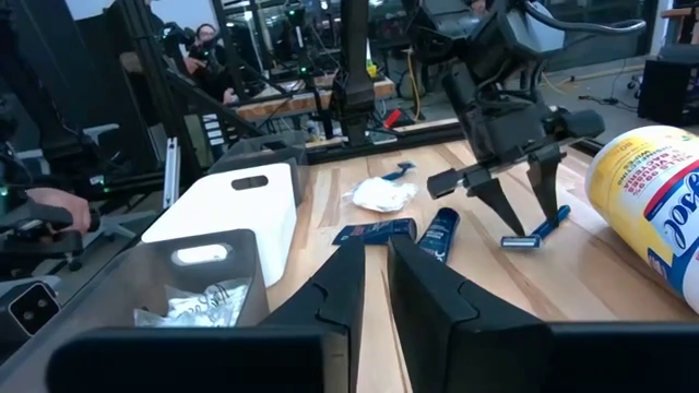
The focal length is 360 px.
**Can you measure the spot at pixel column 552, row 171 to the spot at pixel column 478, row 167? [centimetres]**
7

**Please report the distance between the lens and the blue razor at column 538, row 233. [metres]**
0.39

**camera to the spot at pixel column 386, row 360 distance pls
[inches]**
11

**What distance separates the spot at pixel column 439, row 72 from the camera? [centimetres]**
41

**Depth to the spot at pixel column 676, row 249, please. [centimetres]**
25

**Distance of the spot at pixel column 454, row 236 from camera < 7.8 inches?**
no

